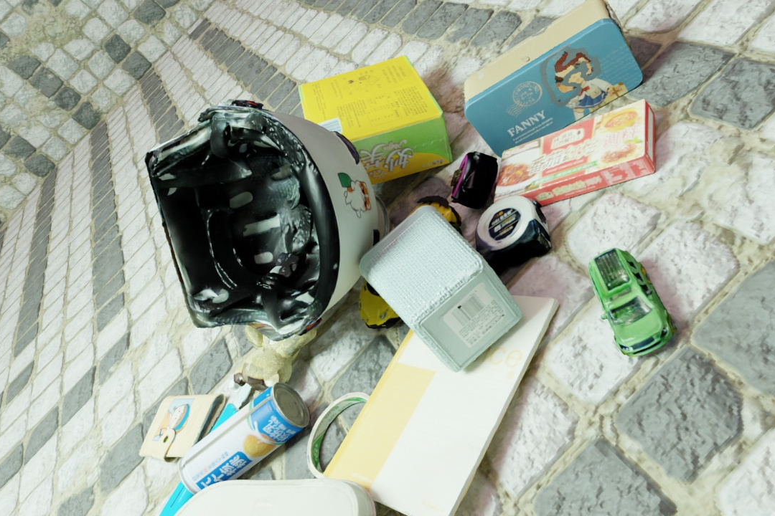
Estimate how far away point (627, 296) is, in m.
0.47
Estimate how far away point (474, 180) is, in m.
0.66
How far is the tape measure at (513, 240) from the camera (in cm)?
61.5
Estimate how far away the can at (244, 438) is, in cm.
66.3
